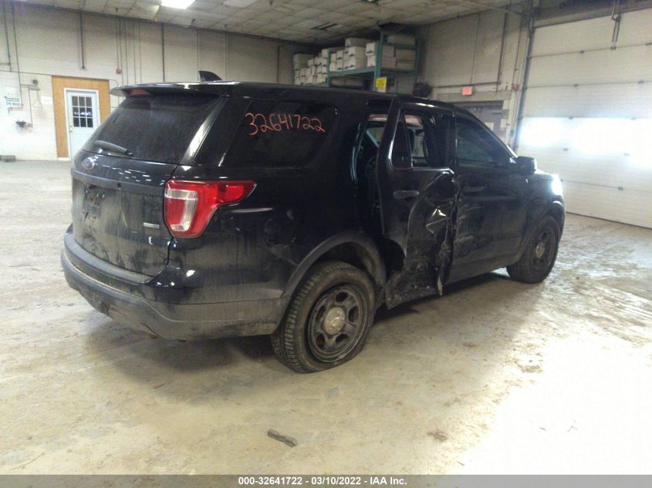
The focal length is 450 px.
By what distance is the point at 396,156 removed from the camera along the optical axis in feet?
9.44

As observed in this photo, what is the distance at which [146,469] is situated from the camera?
6.23 feet

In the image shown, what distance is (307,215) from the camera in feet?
7.81

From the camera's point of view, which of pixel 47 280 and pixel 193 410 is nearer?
pixel 193 410

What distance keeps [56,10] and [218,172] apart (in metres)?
14.2

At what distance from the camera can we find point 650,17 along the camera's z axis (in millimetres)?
7738

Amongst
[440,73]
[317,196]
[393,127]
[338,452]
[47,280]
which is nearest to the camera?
[338,452]

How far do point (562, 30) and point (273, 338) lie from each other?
972cm

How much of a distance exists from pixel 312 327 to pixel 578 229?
272 inches

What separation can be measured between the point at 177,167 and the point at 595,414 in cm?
257

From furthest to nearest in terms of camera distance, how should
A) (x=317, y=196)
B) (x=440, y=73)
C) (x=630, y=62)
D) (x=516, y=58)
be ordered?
(x=440, y=73) > (x=516, y=58) > (x=630, y=62) > (x=317, y=196)

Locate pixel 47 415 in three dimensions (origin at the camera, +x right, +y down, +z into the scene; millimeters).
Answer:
(-1379, 848, 2205)

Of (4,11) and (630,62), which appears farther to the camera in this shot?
(4,11)

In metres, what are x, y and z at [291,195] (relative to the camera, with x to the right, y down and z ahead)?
(-0.18, -0.25, 2.31)

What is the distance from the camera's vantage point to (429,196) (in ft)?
9.94

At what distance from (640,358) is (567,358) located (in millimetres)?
554

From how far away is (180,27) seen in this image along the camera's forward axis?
1432 centimetres

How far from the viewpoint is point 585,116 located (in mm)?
8930

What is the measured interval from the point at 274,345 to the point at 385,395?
69 centimetres

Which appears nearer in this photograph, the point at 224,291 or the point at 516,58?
the point at 224,291

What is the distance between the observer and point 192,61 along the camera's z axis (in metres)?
14.8

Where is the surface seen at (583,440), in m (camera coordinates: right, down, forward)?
(1.30, 0.99, 2.24)

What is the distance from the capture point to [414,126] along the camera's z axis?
10.3ft
